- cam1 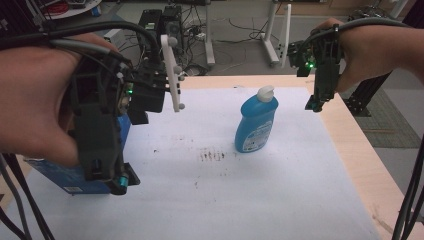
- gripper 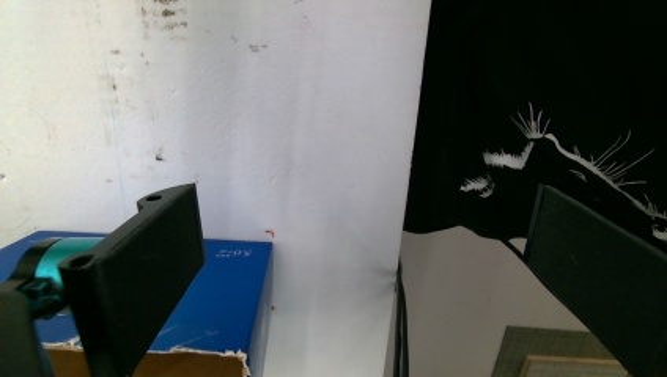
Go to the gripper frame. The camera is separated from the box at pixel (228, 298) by 272 mm.
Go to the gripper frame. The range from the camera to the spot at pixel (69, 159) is 338 mm.
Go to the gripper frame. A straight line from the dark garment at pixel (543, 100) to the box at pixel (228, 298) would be 358 mm long.
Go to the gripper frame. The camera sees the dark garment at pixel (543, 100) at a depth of 350 mm.
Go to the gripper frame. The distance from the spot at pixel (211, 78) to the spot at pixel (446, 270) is 1021 mm.
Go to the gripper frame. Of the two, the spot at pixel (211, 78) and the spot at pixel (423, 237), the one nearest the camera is the spot at pixel (211, 78).
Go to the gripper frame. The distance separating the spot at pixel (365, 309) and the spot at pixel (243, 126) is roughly 254 mm.
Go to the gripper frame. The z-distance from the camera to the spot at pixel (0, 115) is 323 mm.
